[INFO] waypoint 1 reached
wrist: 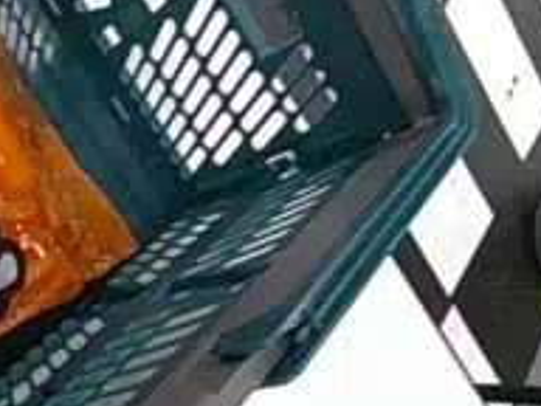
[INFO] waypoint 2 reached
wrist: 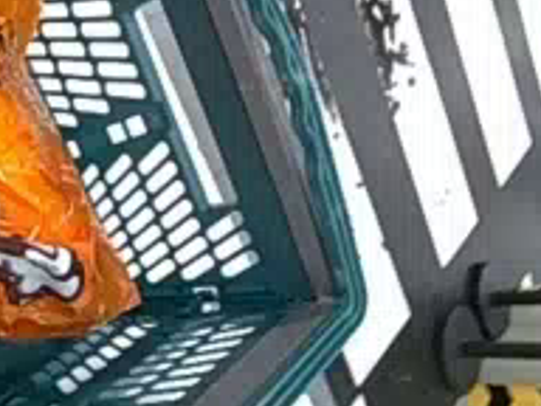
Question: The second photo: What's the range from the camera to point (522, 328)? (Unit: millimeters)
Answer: 2782mm.

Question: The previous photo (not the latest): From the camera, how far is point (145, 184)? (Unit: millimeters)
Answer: 302mm.

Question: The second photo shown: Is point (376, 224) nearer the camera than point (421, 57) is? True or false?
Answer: True.

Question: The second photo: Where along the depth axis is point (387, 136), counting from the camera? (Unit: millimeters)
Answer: 2194mm.

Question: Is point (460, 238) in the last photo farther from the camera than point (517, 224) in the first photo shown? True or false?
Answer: True.

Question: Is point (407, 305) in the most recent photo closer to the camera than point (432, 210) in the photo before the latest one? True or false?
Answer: False.

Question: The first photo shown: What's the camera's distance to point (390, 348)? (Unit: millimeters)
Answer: 415mm.

